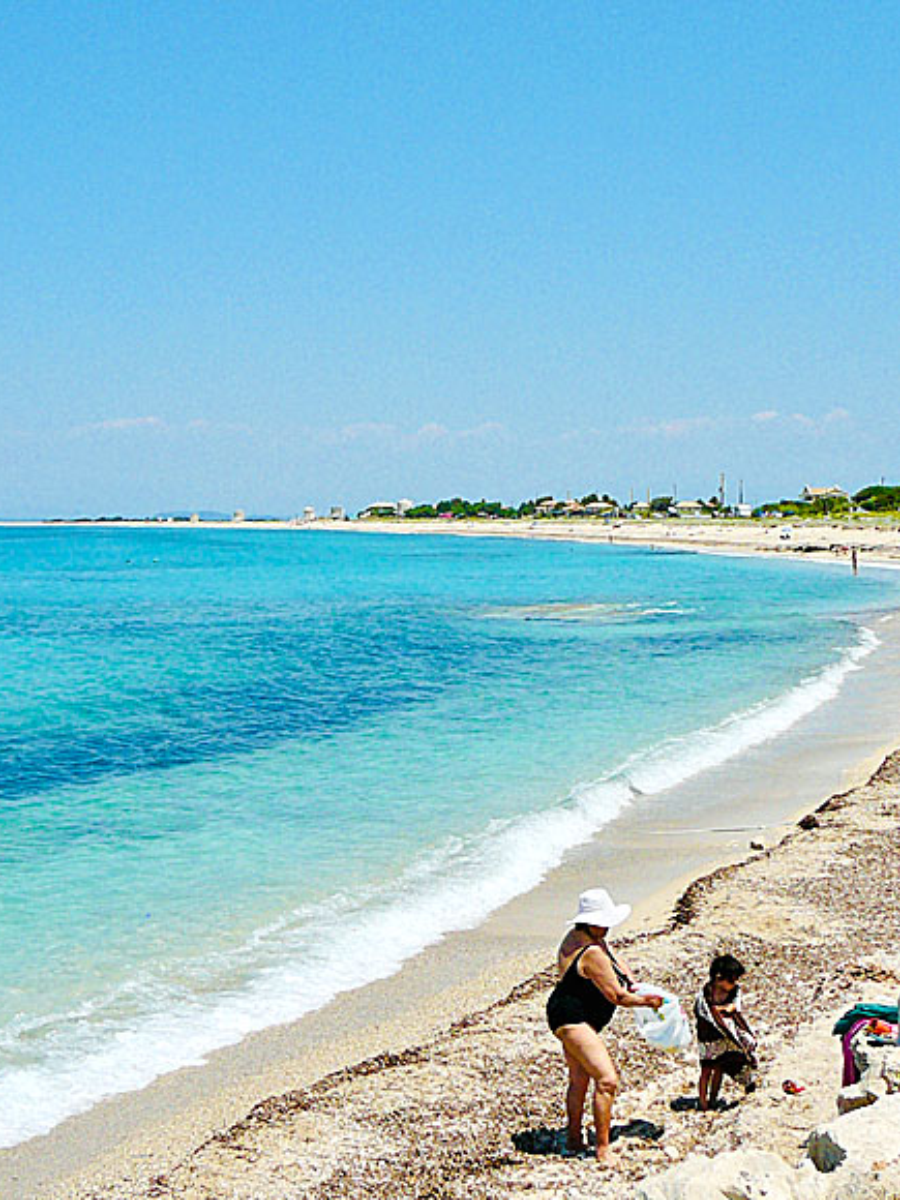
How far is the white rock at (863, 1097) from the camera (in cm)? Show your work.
Endpoints: (835, 1103), (883, 1087)
Physical size: about 29.1 cm
Size in pixels = sqrt((883 - 835)^2 + (1103 - 1087)^2) = 51 px
Focal length: about 1240 px
Depth = focal length * physical size / size in pixels = 1240 * 29.1 / 51 = 707.5 cm
